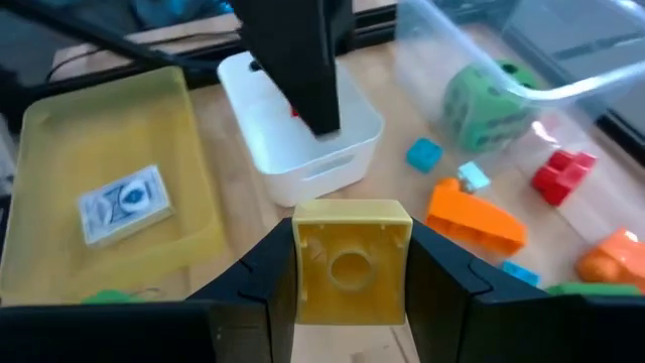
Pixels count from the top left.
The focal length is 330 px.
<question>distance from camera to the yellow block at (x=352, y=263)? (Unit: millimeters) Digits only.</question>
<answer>90</answer>
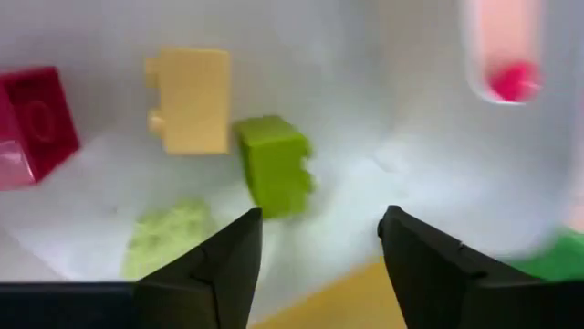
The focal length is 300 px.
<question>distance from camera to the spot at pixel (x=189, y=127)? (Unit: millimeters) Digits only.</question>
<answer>96</answer>
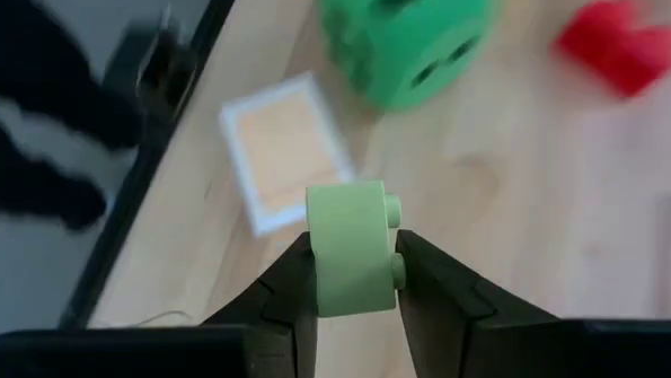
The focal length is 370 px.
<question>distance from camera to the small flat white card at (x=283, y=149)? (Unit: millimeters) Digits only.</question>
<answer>233</answer>
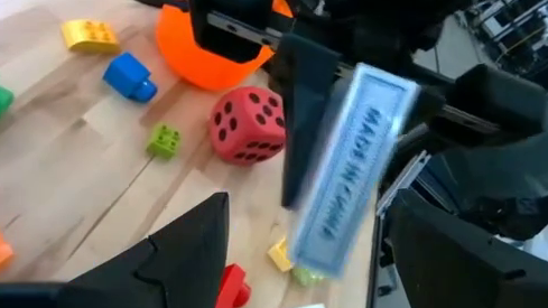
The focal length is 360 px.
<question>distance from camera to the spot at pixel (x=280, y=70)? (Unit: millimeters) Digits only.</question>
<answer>184</answer>
